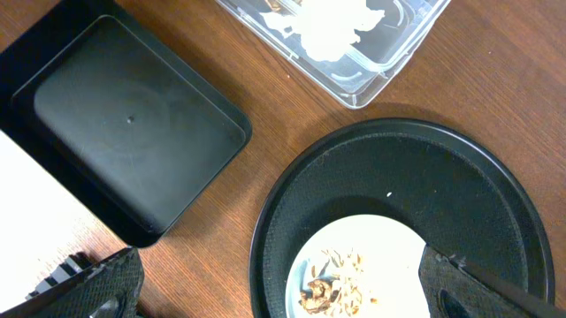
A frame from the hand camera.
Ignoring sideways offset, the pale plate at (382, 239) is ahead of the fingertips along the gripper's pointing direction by 198 mm.
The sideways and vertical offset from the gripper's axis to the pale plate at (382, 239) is 120 mm right and 167 mm down.
